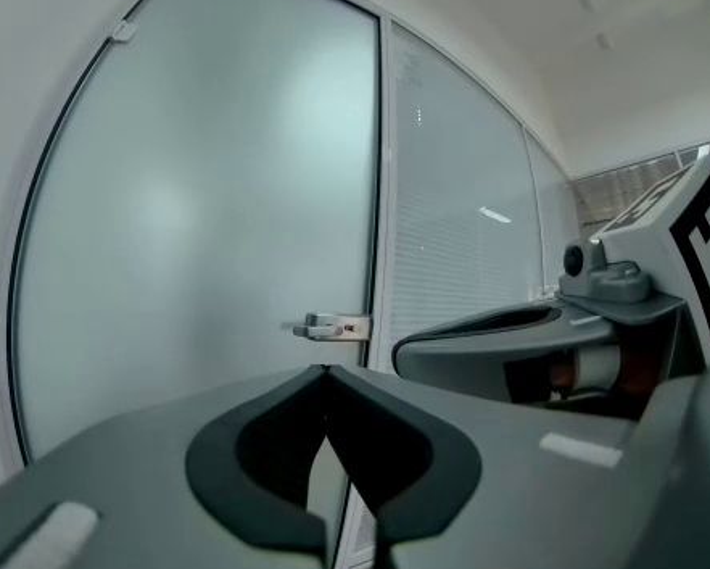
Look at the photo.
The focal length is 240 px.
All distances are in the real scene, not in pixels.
Prompt: Distance, pixel (x=176, y=382) to pixel (x=102, y=178)?
Response: 47.5 cm

Prompt: Given pixel (x=313, y=255) and pixel (x=527, y=94), return the one closer to the camera.
Response: Pixel (x=313, y=255)

Prompt: Give the depth of pixel (x=102, y=178) relative to the camera.
Response: 31.8 cm

Prompt: More than 100 cm between the camera and pixel (x=348, y=266)?
Response: Nope

Prompt: Distance, pixel (x=316, y=279) to pixel (x=185, y=186)?
Response: 37.4 cm

